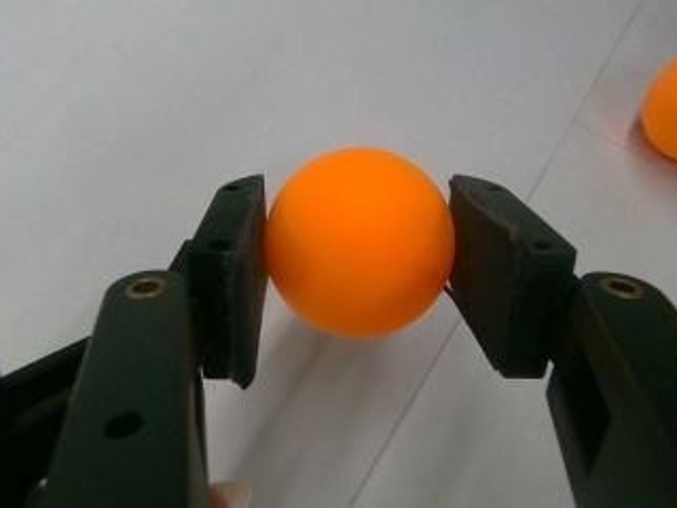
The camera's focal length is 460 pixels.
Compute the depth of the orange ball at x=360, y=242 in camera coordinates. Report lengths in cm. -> The depth is 8.3 cm.
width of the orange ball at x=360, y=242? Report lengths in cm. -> Roughly 3.9 cm.
